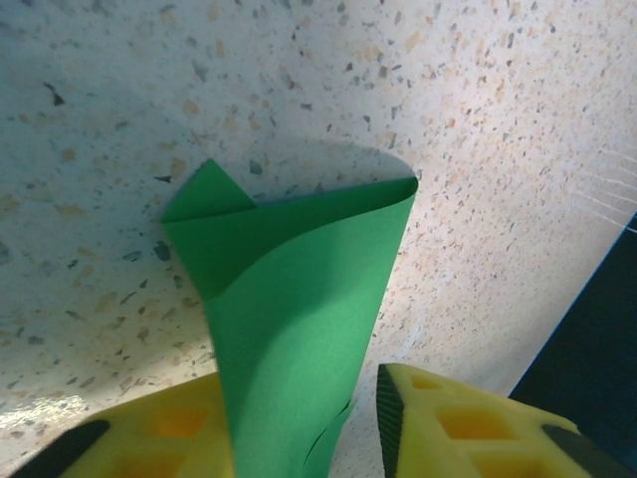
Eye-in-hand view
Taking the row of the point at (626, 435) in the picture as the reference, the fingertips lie above it.
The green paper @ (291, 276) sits 27 mm from the gripper's fingertips.
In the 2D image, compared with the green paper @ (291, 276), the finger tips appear lower.
